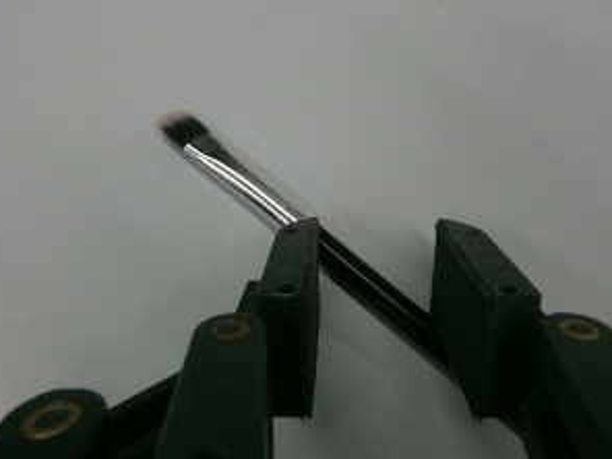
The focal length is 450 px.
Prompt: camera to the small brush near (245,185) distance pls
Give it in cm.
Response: Approximately 12.2 centimetres.

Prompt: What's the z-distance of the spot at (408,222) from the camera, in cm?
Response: Maybe 11.6 centimetres.

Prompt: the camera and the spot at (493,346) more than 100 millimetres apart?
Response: Nope.

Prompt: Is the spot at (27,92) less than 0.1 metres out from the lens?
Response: Nope.

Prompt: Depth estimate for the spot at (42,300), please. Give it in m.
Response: I'd estimate 0.117 metres.

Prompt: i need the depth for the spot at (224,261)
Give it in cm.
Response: Estimated at 11.6 centimetres.

